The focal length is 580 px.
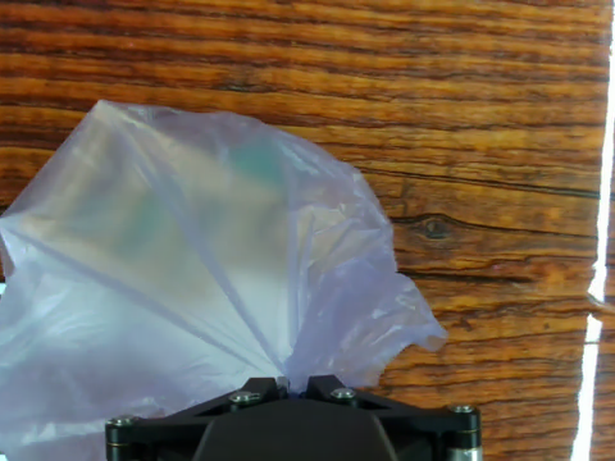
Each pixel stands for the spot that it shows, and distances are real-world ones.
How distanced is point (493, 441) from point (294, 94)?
410mm

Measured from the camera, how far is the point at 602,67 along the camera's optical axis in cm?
57.1

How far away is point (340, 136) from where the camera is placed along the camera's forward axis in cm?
54.2

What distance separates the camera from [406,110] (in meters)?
0.549

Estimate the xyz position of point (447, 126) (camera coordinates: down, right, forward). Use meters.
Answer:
(-0.099, 0.134, 0.556)

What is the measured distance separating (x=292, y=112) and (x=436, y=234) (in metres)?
0.183

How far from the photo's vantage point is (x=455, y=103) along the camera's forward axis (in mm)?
554

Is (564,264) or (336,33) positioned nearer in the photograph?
(336,33)

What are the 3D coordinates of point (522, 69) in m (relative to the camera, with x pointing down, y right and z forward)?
(-0.153, 0.204, 0.560)

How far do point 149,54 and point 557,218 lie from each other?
16.58 inches

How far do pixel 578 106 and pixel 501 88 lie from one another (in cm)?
8.1

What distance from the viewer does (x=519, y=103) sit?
56.4cm

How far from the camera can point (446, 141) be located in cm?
55.8

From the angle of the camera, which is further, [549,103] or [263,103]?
[549,103]

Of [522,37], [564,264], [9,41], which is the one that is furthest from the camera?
[564,264]

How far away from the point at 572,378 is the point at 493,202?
0.208 m

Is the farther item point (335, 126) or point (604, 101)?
point (604, 101)

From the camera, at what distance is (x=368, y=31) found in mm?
534

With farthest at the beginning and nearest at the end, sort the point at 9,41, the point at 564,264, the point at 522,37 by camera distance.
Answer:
the point at 564,264 > the point at 522,37 > the point at 9,41

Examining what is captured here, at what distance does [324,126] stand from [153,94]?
15.7 centimetres

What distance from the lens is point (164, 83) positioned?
0.513 metres

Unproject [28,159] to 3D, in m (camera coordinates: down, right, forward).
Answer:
(-0.062, -0.243, 0.504)

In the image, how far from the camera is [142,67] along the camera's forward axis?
0.509 meters
